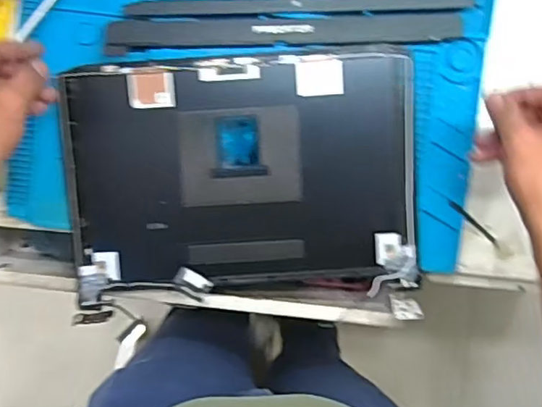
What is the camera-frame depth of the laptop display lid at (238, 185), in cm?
57.8
